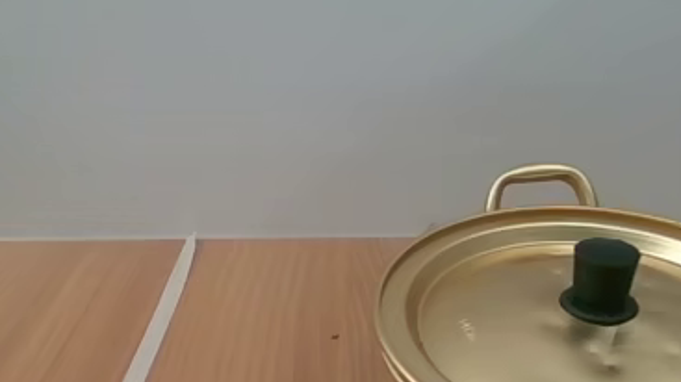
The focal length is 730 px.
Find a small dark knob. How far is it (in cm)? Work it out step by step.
Location: (600, 299)
Edges: (598, 323), (601, 238)
Apparent size = √((601 − 598)² + (323 − 238)²) = 85 px
Real size ≈ 3.2 cm
Distance = focal length × real size / apparent size = 730 × 3.2 / 85 = 27.5 cm
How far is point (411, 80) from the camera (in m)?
0.44
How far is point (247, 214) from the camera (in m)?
0.50
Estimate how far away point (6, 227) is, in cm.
53.2
